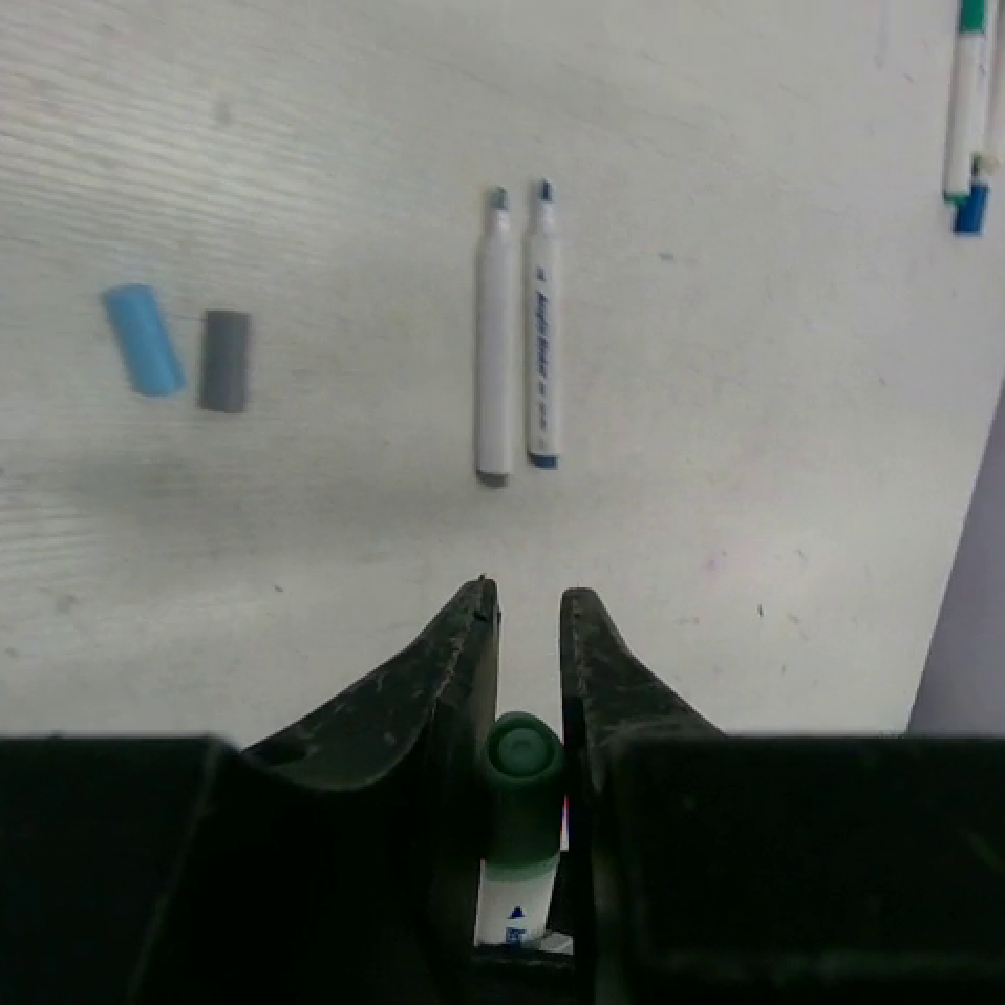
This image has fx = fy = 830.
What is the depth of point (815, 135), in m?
0.411
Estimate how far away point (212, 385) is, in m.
0.249
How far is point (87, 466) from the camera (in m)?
0.238
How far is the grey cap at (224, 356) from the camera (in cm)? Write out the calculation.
True span: about 2.9 cm
Opposite edges: (221, 410), (227, 311)
Apparent span = sqrt((227 - 221)^2 + (410 - 311)^2) = 99 px
Depth = focal length * true span / apparent span = 830 * 2.9 / 99 = 24.3 cm
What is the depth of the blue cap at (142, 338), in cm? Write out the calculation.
True span: about 3.1 cm
Opposite edges: (124, 286), (163, 395)
Apparent span = sqrt((163 - 124)^2 + (395 - 286)^2) = 116 px
Depth = focal length * true span / apparent span = 830 * 3.1 / 116 = 22.2 cm
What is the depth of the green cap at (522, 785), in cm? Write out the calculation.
True span: about 2.3 cm
Opposite edges: (522, 714), (522, 867)
Apparent span = 867 - 714 = 153 px
Depth = focal length * true span / apparent span = 830 * 2.3 / 153 = 12.5 cm
